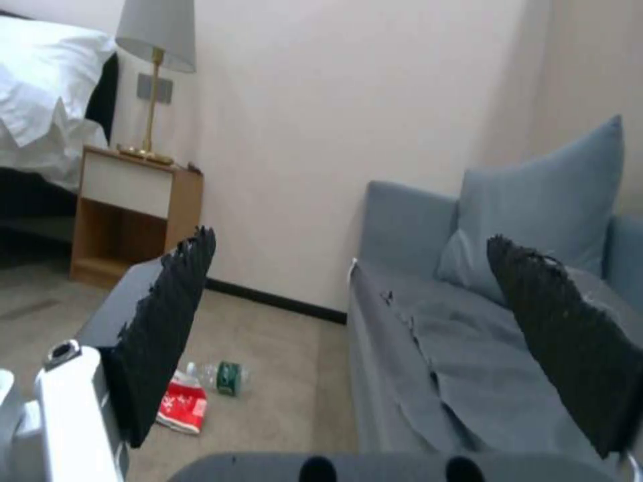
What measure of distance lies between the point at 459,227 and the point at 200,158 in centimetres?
130.9

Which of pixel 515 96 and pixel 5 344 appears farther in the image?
pixel 515 96

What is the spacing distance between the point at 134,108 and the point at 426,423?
1.862 metres

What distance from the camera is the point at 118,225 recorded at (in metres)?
1.646

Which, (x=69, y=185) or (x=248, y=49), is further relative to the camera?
(x=248, y=49)

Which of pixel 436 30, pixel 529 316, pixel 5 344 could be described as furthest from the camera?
pixel 436 30

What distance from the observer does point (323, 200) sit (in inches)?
67.13

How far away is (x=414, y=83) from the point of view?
65.27 inches

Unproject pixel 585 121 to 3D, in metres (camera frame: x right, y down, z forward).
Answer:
(1.060, -0.368, 1.309)

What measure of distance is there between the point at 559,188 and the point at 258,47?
1.407 meters

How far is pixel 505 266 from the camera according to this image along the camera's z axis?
11.3cm

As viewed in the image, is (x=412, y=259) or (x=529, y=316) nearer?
(x=529, y=316)

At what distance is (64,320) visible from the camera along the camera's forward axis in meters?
1.079

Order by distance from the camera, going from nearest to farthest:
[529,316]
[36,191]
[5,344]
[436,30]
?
[529,316] → [5,344] → [36,191] → [436,30]

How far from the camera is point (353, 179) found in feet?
5.561

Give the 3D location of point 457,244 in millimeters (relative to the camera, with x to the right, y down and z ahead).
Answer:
(580, 4, 1399)

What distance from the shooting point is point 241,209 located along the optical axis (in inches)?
67.57

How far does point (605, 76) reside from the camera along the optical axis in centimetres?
123.3

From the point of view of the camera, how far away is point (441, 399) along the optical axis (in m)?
0.373

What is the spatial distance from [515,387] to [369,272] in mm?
651

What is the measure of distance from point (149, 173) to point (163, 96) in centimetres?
50.0

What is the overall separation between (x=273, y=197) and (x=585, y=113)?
1.395 m

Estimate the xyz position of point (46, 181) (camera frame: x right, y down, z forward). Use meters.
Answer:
(-1.111, -0.187, 1.305)
